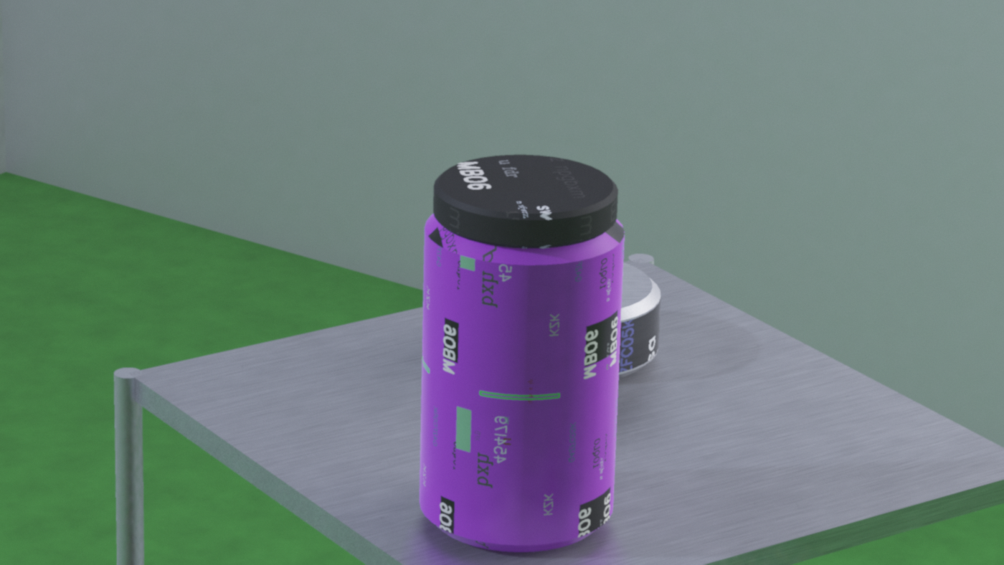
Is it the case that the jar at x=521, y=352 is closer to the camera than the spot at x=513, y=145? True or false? true
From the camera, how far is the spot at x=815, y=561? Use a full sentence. Relative to the camera, the spot at x=815, y=561 sits at a depth of 4.23 m.
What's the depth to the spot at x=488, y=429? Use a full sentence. From the viewpoint of this photo, the spot at x=488, y=429 is 1.43 m away.
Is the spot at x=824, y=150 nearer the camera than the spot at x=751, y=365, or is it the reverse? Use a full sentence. Comparing how far the spot at x=824, y=150 and the spot at x=751, y=365 are from the camera, the nearer is the spot at x=751, y=365.
